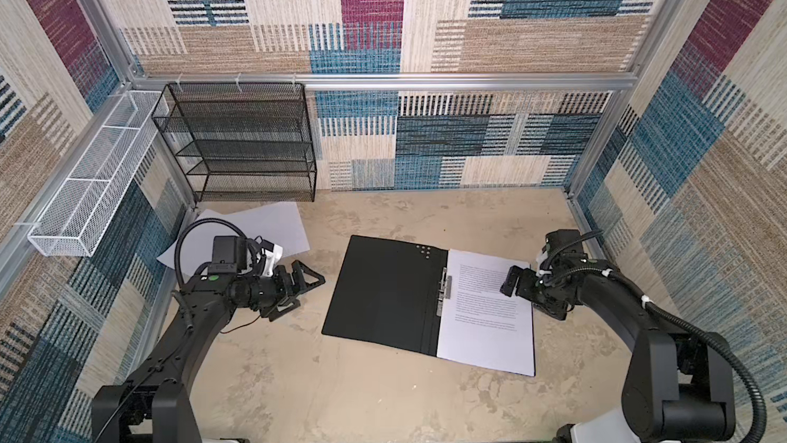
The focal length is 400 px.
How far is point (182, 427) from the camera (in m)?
0.43
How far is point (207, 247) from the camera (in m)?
0.77
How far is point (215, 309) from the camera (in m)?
0.57
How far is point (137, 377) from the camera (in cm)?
45.0
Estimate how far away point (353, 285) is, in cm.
102.1
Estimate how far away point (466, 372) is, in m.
0.88
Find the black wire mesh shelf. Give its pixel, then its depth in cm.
(231, 148), 113.8 cm
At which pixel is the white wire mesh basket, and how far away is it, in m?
(75, 224), 0.712 m
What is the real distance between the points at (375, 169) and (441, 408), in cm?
68.8
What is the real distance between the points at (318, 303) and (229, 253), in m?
0.36
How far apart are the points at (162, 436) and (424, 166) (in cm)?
97.3
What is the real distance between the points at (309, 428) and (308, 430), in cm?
0.4
